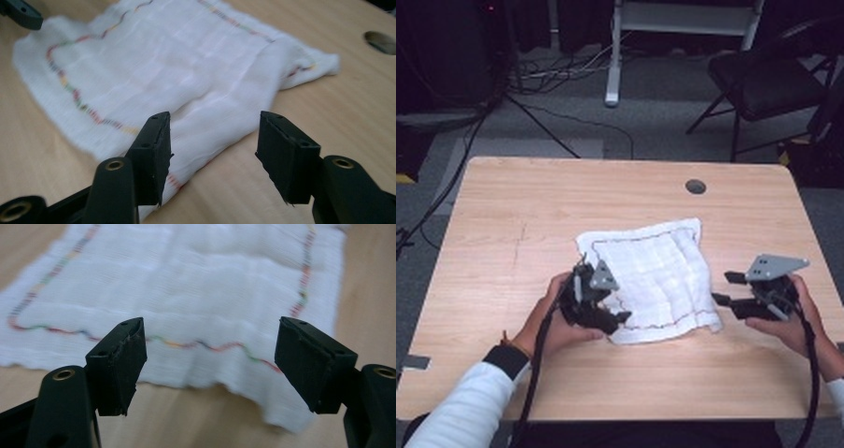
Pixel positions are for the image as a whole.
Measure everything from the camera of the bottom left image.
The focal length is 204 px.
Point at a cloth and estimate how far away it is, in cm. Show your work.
Location: (187, 298)
Opposite edges: (10, 285), (332, 329)
Size in pixels = sqrt((332 - 10)^2 + (329 - 285)^2) = 325 px
True size: about 27.2 cm
Depth = focal length * true size / size in pixels = 204 * 27.2 / 325 = 17.1 cm
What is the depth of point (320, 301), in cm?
16.0
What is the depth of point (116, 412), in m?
0.076
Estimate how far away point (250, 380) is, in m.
0.136
